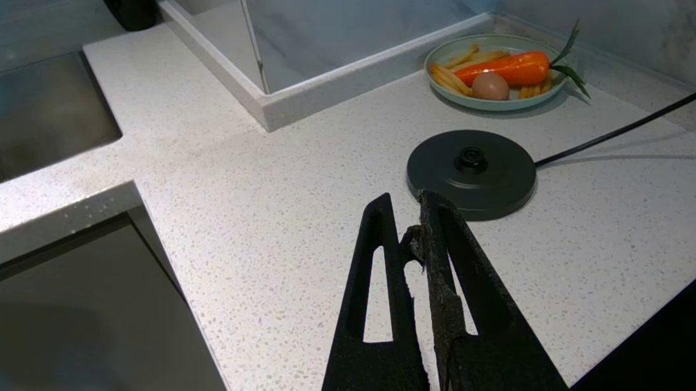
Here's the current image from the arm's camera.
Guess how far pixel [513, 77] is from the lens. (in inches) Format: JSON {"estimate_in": 22.7}
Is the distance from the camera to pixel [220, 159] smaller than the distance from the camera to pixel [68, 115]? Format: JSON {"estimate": true}
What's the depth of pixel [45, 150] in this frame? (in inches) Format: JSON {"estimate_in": 26.2}
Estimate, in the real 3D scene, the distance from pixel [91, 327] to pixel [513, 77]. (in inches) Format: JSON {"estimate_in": 26.7}
